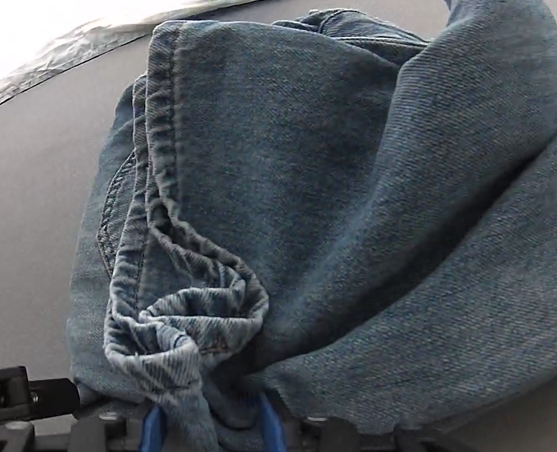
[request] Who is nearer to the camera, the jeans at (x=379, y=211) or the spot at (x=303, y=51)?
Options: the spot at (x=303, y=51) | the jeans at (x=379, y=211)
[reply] the jeans at (x=379, y=211)
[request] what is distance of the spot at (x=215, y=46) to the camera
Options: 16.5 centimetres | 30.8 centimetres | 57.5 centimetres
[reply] 16.5 centimetres
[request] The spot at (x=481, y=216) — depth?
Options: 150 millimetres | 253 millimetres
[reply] 150 millimetres
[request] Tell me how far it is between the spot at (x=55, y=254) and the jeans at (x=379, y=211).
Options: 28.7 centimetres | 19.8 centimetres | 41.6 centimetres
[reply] 28.7 centimetres
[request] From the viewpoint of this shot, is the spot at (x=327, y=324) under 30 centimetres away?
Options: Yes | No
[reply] Yes
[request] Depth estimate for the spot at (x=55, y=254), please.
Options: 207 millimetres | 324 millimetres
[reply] 324 millimetres
